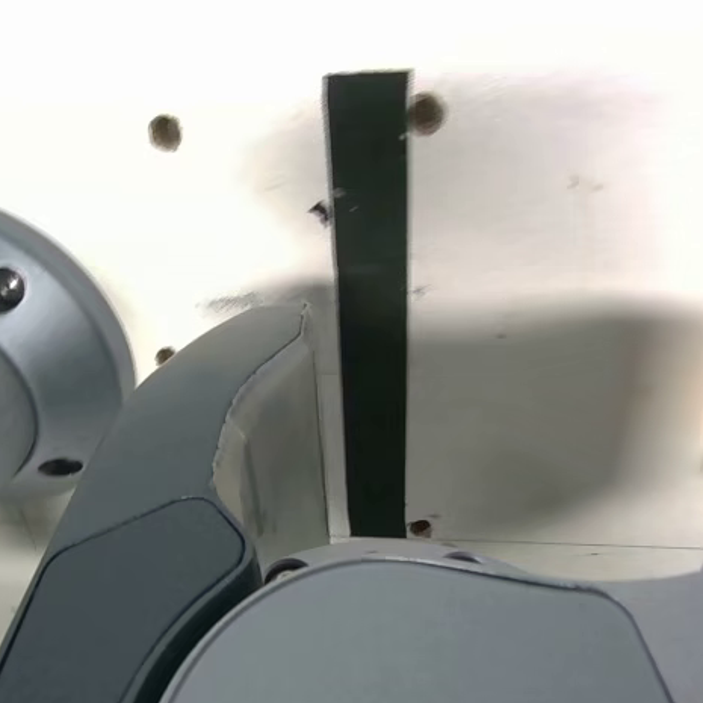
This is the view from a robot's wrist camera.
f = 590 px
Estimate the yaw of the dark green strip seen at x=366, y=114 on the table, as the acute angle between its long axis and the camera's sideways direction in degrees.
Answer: 88
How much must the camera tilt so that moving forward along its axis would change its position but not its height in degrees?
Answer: 61
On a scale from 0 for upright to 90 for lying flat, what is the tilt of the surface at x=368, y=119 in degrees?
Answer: 90
